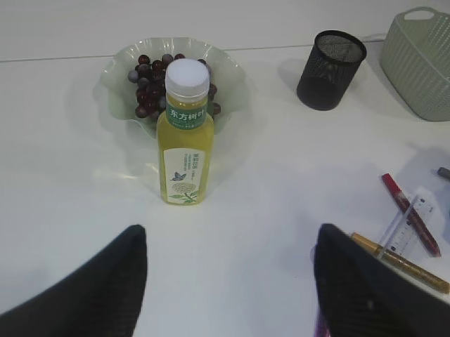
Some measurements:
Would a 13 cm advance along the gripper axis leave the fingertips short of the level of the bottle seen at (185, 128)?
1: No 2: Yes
2
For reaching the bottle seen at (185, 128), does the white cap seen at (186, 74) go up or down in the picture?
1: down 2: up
1
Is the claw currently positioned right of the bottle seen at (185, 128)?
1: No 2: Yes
2
